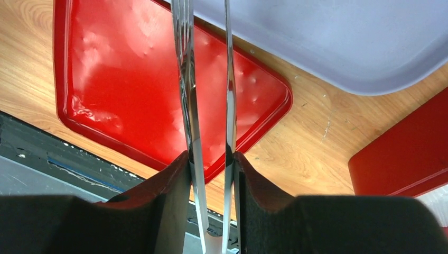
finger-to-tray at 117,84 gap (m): 0.124
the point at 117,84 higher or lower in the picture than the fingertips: higher
